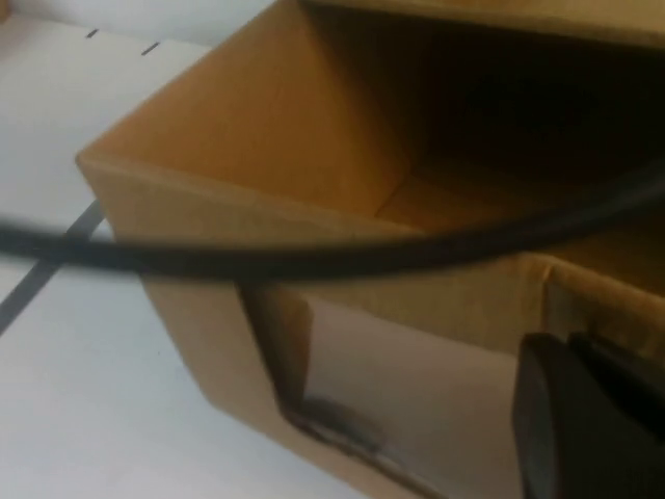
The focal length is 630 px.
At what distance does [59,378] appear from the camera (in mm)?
530

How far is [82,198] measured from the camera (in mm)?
709

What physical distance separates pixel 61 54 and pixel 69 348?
0.637m

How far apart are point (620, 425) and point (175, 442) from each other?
1.379 ft

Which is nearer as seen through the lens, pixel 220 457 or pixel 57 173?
pixel 220 457

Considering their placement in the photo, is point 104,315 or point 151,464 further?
point 104,315

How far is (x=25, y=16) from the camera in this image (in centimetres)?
119.0

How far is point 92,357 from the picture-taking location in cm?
53.8

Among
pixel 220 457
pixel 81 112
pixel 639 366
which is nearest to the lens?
pixel 639 366

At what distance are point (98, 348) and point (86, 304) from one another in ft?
0.205

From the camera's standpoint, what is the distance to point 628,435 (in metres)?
0.082

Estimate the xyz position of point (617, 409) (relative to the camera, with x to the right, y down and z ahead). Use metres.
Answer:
(0.041, 0.021, 0.088)

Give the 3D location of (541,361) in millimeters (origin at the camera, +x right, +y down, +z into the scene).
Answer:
(35, 17, 102)

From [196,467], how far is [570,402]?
394 millimetres

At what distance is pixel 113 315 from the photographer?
57.0 cm

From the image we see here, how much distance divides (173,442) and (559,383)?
41.1 centimetres

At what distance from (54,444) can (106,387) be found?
2.20 inches

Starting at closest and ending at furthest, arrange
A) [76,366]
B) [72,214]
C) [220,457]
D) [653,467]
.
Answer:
[653,467] → [220,457] → [76,366] → [72,214]

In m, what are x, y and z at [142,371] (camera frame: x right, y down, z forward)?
(-0.148, 0.094, 0.515)

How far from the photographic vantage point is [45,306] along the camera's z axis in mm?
600

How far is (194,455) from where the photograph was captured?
44.9 cm

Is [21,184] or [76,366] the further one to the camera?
[21,184]

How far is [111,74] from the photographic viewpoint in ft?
3.010
